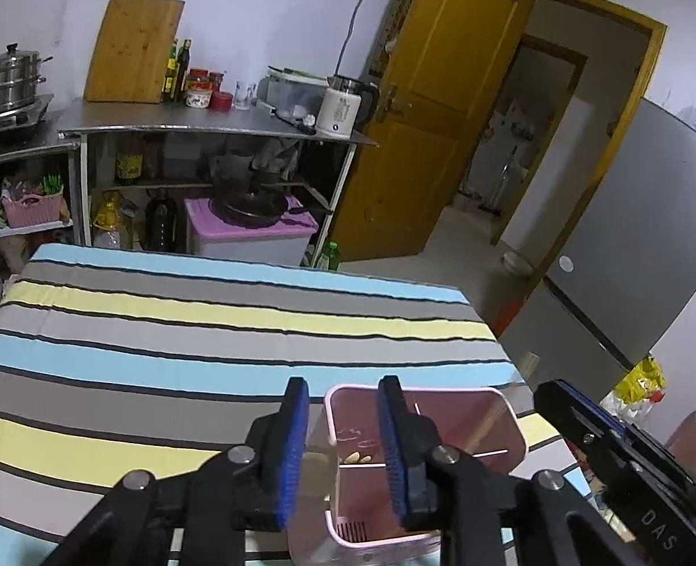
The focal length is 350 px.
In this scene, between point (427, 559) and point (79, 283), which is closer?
point (427, 559)

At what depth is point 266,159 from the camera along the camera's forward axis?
1440 millimetres

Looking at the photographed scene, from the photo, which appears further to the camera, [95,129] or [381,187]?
[381,187]

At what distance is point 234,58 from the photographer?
1.20m

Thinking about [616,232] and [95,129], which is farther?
[616,232]

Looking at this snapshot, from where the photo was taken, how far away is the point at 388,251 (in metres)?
2.11

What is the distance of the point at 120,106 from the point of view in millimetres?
937

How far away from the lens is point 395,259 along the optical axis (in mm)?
2148

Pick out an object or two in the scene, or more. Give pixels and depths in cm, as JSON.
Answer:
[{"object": "pink utensil holder", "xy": [461, 435], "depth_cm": 25.9}, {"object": "yellow door", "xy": [438, 92], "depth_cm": 148.5}]

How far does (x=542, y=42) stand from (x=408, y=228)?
2.24 m

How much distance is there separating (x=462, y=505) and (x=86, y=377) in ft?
1.14

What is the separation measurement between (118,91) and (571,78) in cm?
309.0

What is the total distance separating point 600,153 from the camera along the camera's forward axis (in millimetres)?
2081

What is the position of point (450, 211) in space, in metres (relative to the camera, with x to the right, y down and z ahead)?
(0.997, -0.697, 3.293)

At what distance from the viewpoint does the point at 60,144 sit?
0.67 metres

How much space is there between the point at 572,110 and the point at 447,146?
1515mm

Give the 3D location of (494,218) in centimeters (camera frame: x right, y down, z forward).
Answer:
(164.9, -73.3, 369.0)

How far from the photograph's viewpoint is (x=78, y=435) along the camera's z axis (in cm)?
21.9
